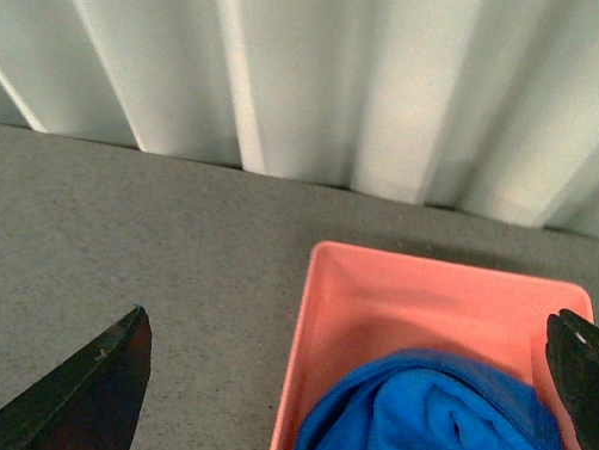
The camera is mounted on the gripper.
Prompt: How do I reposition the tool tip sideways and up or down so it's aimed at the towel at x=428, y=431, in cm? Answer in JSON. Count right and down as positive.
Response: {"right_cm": 9.6, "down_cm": 27.9}

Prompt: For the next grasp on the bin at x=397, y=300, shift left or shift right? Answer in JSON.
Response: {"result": "right"}

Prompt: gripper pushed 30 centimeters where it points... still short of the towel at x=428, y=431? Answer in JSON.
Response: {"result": false}

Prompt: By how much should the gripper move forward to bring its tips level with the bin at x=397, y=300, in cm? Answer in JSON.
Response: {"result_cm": 31.2}

